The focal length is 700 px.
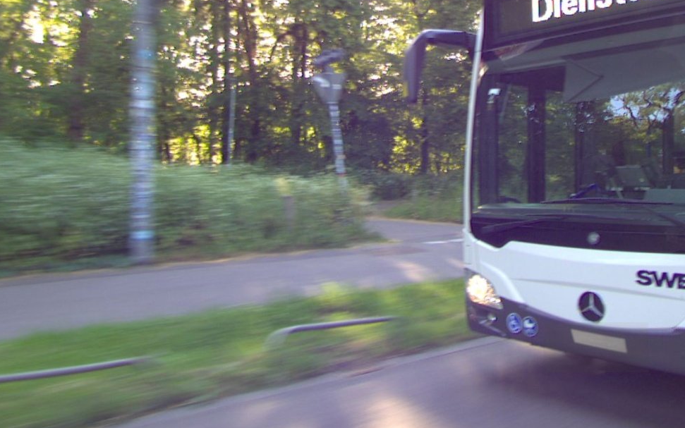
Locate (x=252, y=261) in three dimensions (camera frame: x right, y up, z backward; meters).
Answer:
(-1.22, -0.62, -9.78)

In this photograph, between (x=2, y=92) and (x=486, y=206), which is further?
(x=2, y=92)

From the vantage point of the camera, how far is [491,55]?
18.0ft

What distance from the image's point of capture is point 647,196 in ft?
15.5

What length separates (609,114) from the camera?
6.41 meters

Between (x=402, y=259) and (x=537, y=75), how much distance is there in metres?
5.04

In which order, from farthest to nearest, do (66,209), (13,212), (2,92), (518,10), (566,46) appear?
(2,92)
(66,209)
(13,212)
(518,10)
(566,46)

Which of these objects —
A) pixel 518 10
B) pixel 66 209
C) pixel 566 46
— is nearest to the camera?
pixel 566 46

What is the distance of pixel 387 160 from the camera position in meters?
28.3

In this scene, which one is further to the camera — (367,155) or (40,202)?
(367,155)

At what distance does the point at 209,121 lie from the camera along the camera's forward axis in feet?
88.6

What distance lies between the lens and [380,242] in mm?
12385

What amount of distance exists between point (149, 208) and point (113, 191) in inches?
25.1

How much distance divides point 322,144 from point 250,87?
344cm

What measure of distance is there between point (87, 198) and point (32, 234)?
0.89m

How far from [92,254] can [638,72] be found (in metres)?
7.30

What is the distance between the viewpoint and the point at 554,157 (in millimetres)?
6117

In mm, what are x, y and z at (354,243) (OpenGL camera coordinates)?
(222, -474, -11945)

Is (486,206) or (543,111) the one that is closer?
(486,206)

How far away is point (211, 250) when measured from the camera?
10084mm

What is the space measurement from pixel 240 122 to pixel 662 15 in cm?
2405

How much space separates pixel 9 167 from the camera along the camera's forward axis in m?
9.17

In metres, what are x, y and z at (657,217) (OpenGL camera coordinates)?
(1.91, -0.02, -4.18)
